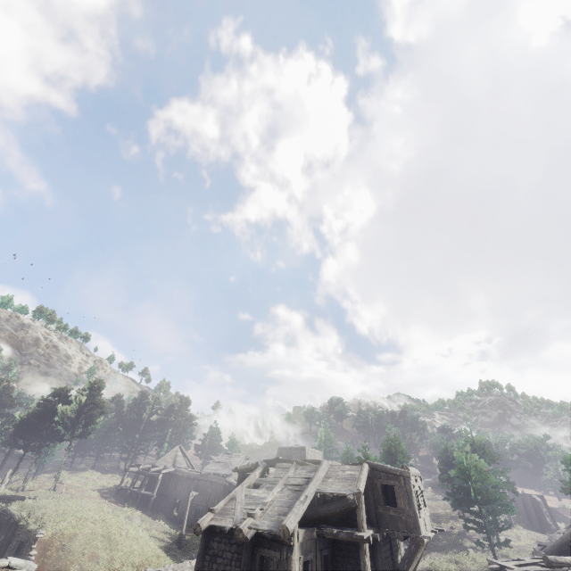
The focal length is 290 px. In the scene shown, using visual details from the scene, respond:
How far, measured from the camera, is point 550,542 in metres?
19.5

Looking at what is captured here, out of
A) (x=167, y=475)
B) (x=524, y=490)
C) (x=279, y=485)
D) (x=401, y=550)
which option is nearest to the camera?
(x=279, y=485)

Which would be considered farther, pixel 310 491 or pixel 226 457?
pixel 226 457

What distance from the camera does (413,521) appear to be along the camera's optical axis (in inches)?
577

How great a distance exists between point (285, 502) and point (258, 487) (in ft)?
14.5

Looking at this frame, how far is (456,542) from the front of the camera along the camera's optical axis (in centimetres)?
3266

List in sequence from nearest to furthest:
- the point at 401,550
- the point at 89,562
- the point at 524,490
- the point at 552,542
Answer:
1. the point at 401,550
2. the point at 552,542
3. the point at 89,562
4. the point at 524,490

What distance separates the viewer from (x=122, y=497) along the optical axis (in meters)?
40.7

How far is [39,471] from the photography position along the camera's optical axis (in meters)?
52.5

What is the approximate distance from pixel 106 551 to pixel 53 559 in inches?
140

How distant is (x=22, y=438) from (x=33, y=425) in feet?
12.6

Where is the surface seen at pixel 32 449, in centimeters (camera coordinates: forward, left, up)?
(3875, 3433, -2222)

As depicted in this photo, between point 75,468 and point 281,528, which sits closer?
point 281,528

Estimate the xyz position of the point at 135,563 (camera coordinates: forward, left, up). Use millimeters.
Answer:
(22375, 11782, -21781)

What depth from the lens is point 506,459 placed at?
68.4 metres

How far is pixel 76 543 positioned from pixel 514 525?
5226 cm

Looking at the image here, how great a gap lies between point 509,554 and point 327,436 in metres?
28.8

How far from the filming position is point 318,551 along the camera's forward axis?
14.2 meters

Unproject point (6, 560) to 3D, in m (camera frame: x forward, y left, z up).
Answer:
(11.67, 11.40, -11.25)

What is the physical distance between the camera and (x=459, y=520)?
136 ft

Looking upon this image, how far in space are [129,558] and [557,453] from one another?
303 ft

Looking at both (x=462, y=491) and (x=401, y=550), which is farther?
(x=462, y=491)

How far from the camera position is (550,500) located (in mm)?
63344
